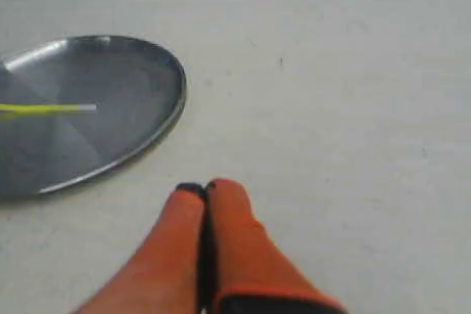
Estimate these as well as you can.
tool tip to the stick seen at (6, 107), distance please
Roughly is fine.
Approximately 44 centimeters.

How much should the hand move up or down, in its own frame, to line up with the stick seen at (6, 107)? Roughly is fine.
Down by 13 centimeters.

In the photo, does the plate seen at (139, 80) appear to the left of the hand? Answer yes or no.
Yes.

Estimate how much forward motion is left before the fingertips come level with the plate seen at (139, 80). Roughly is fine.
Approximately 39 centimeters.

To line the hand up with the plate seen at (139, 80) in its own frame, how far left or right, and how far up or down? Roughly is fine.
Left by 7 centimeters, down by 11 centimeters.

